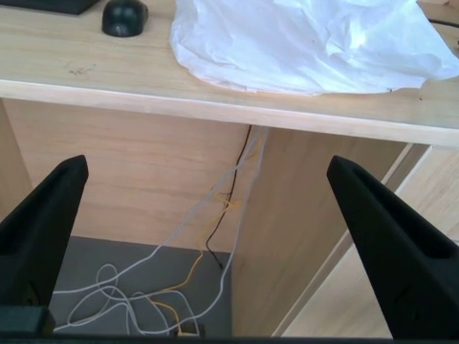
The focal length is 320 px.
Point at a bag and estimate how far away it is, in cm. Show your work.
Pixel: (313, 38)
Endpoints: (172, 47), (448, 47)
Apparent size = 448 - 172 = 276 px
Real size: about 23.4 cm
Depth = focal length * real size / apparent size = 320 * 23.4 / 276 = 27.1 cm
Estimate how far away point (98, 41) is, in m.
0.358
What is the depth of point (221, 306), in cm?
109.4
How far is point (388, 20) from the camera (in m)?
0.209
